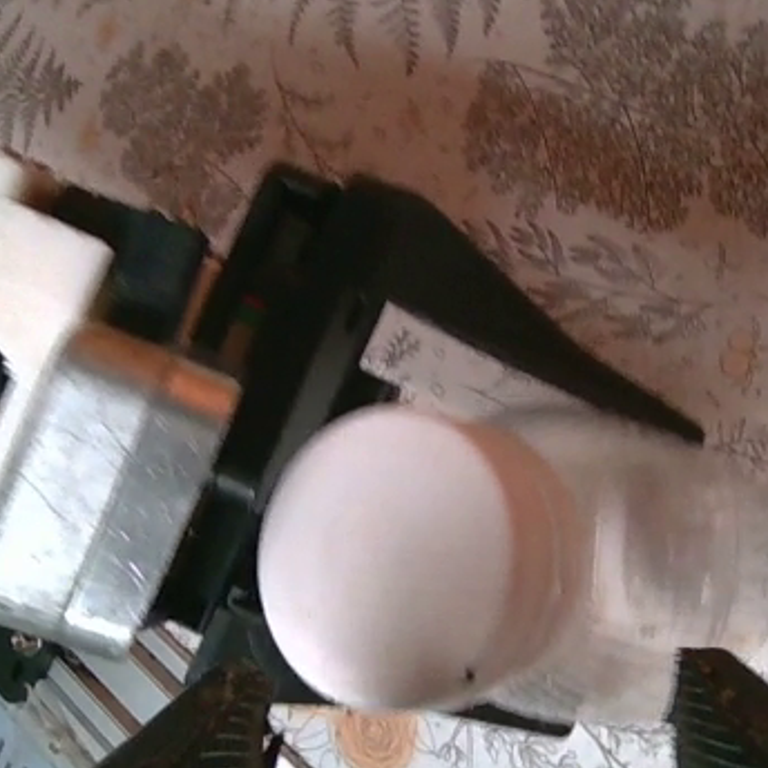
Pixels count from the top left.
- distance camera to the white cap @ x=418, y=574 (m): 0.107
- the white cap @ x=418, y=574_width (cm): 4.2
